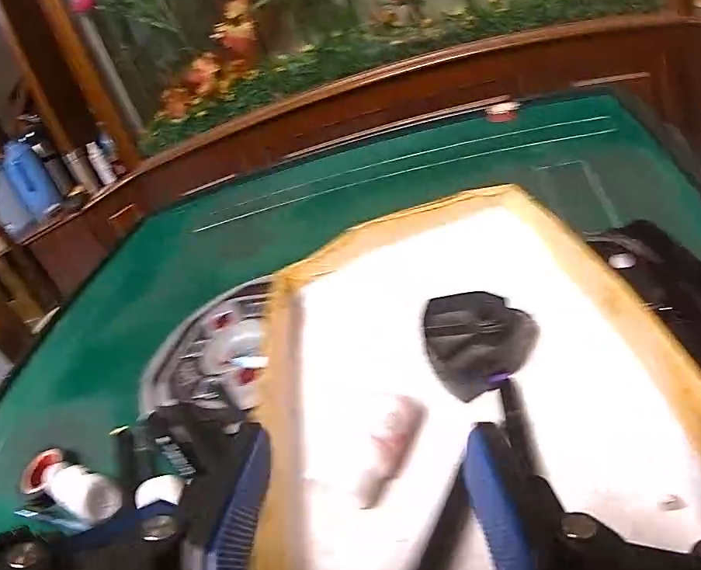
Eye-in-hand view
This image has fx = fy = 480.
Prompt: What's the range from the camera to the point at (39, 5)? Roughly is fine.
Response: 126 centimetres

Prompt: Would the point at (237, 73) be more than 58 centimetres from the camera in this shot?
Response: yes

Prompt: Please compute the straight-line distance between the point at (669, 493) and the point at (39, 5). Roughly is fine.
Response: 204 centimetres

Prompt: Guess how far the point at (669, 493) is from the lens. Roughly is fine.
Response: 15 centimetres

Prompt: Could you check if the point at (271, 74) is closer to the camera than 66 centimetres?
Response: no

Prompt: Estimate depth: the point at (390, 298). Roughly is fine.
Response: 32 centimetres

